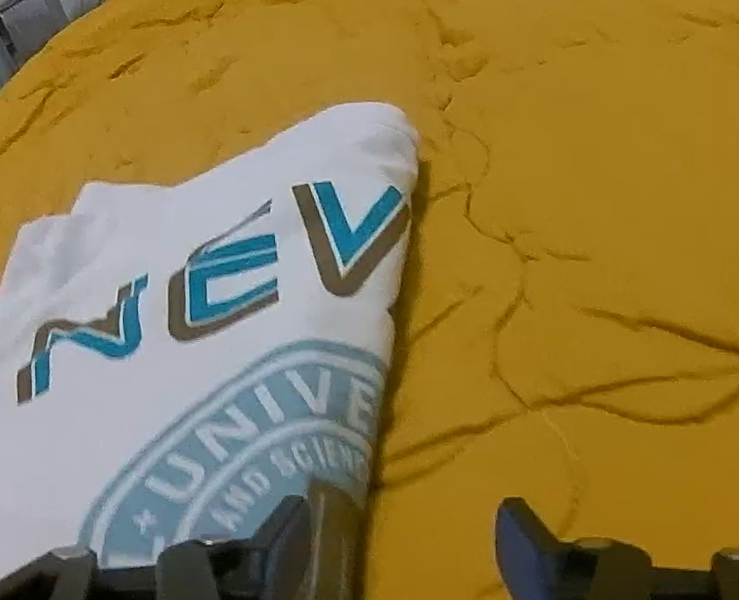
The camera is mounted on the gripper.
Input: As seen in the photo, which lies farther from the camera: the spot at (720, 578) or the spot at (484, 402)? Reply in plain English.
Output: The spot at (484, 402), by depth.
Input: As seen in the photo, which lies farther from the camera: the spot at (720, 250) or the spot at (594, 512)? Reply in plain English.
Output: The spot at (720, 250), by depth.
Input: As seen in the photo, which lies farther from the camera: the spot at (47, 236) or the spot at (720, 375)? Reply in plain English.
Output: The spot at (47, 236), by depth.
